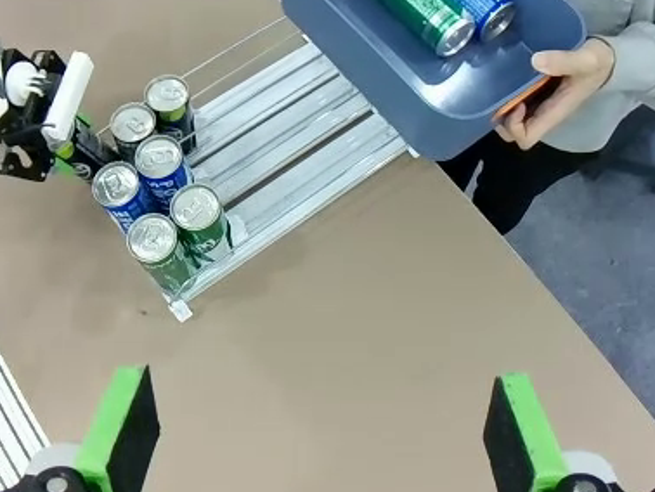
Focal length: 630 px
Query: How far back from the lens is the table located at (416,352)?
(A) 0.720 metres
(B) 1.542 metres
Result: (A)
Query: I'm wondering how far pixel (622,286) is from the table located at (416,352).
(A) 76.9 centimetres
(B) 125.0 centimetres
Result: (B)
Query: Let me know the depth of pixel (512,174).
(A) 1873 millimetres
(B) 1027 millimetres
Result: (B)
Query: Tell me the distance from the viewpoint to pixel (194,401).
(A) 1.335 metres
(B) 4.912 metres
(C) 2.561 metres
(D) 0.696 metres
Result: (D)
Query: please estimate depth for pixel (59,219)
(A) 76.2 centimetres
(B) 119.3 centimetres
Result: (A)
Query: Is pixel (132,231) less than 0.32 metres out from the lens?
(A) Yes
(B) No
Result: (B)
